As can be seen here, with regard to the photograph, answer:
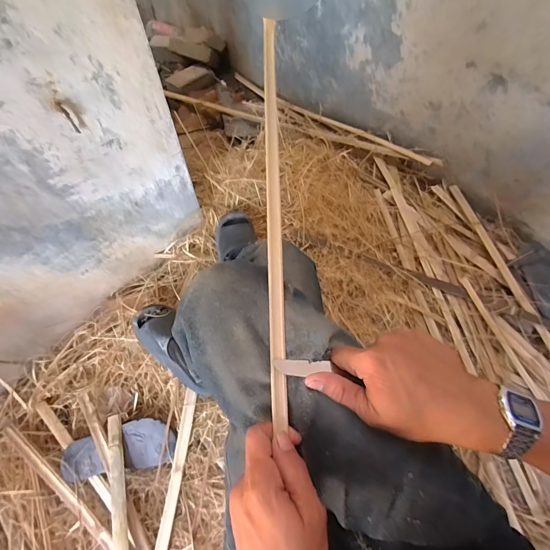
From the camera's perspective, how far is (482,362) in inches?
32.31

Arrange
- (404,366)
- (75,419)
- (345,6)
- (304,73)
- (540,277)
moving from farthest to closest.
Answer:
(304,73) → (345,6) → (540,277) → (75,419) → (404,366)

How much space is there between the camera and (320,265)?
0.947m

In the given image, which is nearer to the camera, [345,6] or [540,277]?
[540,277]

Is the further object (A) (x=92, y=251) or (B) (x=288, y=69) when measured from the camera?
(B) (x=288, y=69)

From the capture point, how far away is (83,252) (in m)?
0.759

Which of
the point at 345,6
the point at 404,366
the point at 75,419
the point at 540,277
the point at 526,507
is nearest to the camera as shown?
the point at 404,366

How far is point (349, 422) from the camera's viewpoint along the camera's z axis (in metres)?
0.308

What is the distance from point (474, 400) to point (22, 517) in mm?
926

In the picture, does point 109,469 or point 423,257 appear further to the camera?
point 423,257

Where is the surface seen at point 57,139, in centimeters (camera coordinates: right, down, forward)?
(-37.7, -23.6, 57.3)

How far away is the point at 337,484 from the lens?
0.329 m

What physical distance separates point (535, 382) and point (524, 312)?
0.563 feet

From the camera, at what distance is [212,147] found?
4.193 ft

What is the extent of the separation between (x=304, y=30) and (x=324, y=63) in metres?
0.139

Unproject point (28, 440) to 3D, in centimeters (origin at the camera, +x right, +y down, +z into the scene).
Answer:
(-57.9, 39.0, 77.4)

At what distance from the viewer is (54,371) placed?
83.9cm

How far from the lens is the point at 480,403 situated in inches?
10.59

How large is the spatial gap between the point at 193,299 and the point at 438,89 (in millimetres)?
998

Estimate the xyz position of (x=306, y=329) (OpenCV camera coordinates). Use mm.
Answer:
(30, 52, 316)

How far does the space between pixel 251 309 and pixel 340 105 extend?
3.766 feet

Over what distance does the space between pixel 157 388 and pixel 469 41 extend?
116.7cm

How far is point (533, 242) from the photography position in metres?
0.980
